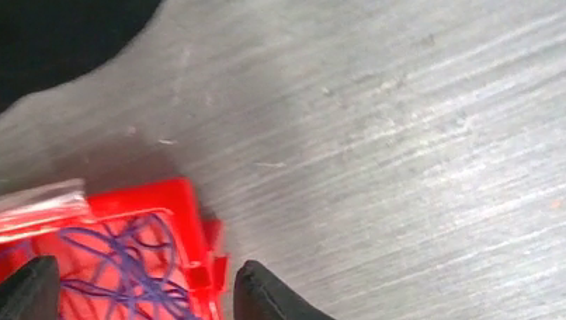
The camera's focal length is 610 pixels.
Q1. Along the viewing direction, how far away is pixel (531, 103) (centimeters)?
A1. 28.0cm

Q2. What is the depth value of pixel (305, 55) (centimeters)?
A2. 27.3cm

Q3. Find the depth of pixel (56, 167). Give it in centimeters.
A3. 27.3cm

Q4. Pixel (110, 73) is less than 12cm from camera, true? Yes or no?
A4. no

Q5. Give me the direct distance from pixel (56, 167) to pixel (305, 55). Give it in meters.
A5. 0.124m

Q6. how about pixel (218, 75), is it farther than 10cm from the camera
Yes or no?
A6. yes

